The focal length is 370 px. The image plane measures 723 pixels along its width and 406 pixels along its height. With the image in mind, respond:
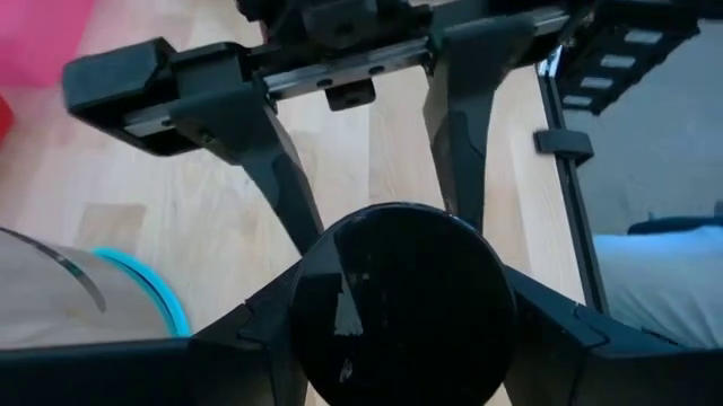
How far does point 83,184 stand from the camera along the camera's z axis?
1.030ft

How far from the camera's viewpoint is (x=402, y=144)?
13.90 inches

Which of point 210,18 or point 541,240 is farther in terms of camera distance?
point 210,18

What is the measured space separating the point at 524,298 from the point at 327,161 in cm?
27.7

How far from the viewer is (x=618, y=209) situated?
1.27 metres

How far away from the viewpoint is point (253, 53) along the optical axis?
0.403ft

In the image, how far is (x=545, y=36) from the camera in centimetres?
12.9

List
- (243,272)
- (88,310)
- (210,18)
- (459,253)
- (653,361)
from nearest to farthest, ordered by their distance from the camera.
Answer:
(653,361)
(459,253)
(88,310)
(243,272)
(210,18)

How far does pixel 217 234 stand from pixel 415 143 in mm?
198

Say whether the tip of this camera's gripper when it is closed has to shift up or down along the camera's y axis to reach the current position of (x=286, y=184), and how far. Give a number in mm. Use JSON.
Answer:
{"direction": "up", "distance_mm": 26}

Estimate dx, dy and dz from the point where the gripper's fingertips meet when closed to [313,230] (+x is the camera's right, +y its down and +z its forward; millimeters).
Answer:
(-27, -11, 14)

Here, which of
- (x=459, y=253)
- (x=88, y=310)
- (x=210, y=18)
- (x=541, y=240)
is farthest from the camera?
(x=210, y=18)

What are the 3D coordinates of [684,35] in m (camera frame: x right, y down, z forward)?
(0.416, -0.224, 0.472)

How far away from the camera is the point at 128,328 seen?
0.625 ft

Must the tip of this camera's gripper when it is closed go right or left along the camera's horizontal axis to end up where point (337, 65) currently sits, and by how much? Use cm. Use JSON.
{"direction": "left", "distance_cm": 2.0}

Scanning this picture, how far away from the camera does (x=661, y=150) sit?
1.39 metres

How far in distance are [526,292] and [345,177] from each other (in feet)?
0.86

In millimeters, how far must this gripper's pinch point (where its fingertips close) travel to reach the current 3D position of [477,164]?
53

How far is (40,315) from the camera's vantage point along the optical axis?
0.14m

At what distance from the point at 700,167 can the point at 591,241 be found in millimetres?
1498

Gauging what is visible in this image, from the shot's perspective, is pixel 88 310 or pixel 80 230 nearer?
pixel 88 310

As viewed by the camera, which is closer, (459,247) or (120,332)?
(459,247)

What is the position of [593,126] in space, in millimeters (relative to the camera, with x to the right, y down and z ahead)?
(894, -313, 1414)

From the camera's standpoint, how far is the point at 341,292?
0.07 metres

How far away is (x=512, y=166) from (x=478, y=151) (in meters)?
0.24

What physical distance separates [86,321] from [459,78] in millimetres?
189

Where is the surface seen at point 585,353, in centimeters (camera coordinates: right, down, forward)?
(3.7, 2.5, 6.1)
